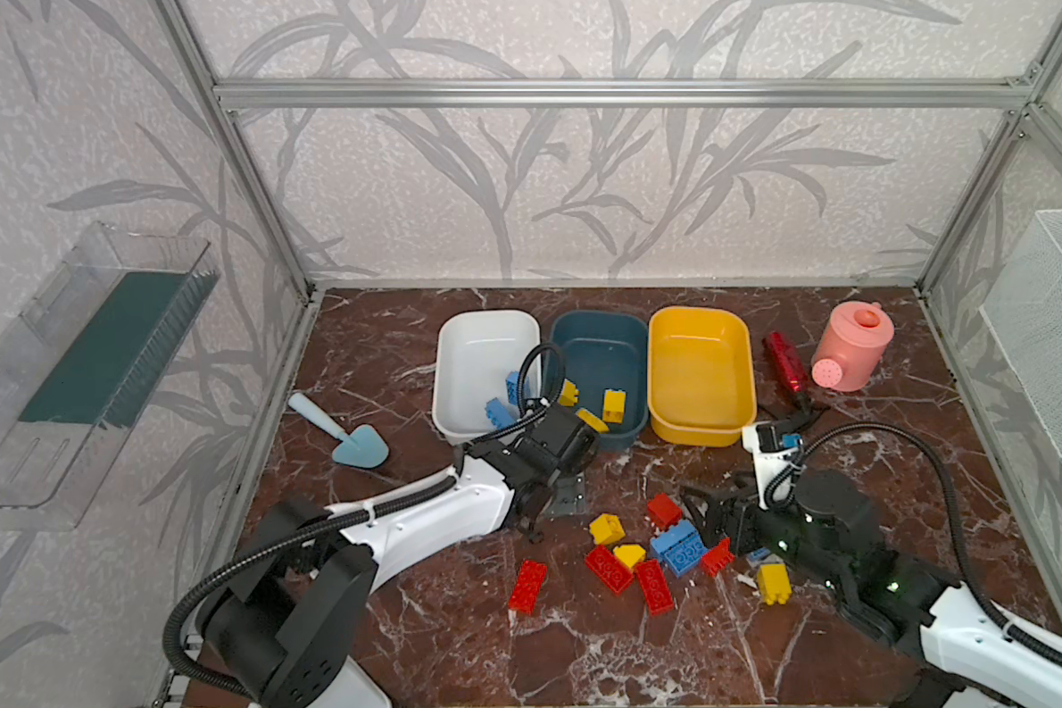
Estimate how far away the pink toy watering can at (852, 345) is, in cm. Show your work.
Edges: (821, 336), (883, 354)
Physical span ≈ 9.9 cm
Span in pixels = √((883 − 821)² + (354 − 336)²) = 65 px
Focal length ≈ 660 px
Distance = focal length × physical span / span in pixels = 660 × 9.9 / 65 = 100.5 cm
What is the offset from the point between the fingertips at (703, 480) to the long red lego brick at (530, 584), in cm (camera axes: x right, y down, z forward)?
-21.7, 14.8, 5.9
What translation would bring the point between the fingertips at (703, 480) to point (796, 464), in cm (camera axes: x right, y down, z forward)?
7.8, -4.1, -11.4
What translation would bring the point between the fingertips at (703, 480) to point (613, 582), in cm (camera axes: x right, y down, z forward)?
-10.8, 14.4, 5.4
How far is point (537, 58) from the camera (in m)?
0.943
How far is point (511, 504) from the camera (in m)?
0.626
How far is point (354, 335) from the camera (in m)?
1.160
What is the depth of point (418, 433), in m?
1.033
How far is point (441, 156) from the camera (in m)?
1.065
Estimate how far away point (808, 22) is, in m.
0.907
